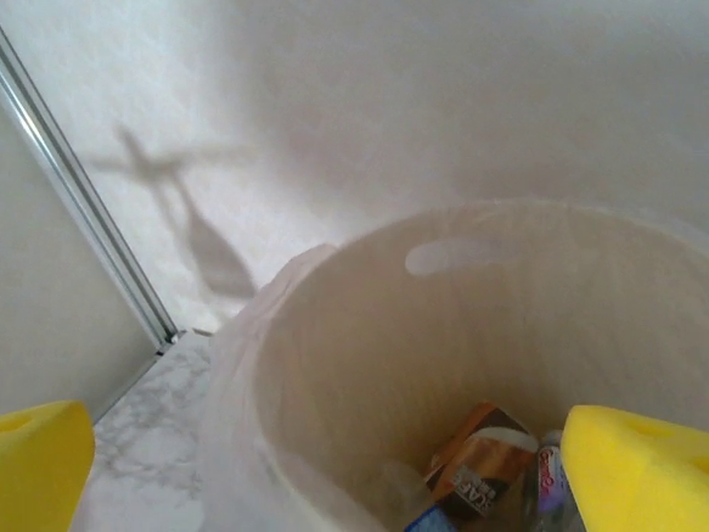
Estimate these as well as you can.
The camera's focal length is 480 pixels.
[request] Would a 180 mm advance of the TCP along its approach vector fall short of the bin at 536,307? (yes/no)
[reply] yes
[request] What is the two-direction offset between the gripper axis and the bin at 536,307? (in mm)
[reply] 169 mm to the right and 136 mm down
